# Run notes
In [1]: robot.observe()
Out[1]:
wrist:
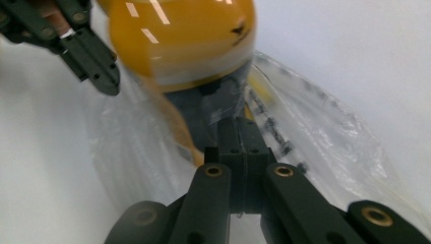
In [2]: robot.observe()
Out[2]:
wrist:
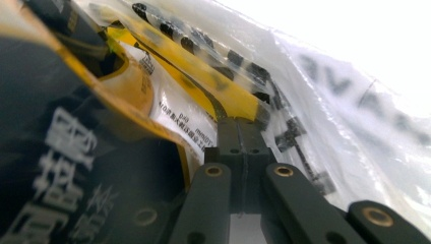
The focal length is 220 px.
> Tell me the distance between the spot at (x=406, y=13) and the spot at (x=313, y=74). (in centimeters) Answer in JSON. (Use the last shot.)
{"estimate_cm": 6.8}
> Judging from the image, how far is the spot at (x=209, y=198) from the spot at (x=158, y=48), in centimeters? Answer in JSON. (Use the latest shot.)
{"estimate_cm": 11.3}
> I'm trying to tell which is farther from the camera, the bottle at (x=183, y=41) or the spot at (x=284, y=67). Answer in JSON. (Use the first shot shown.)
{"estimate": "spot at (x=284, y=67)"}
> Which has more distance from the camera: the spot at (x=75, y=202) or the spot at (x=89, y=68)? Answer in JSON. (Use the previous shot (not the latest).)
{"estimate": "spot at (x=75, y=202)"}
